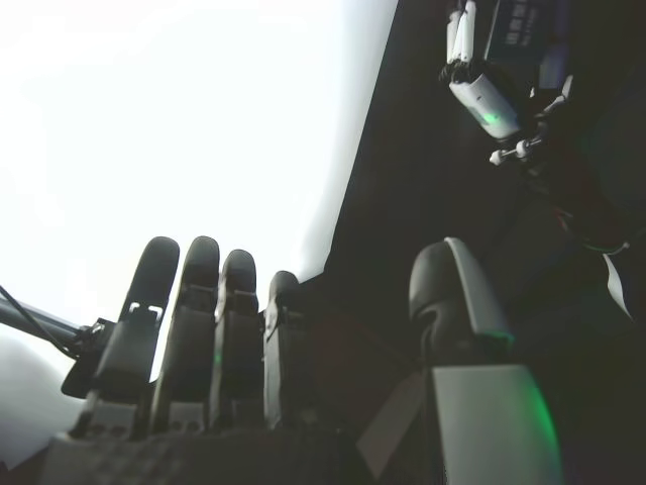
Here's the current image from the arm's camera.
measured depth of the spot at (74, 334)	32 centimetres
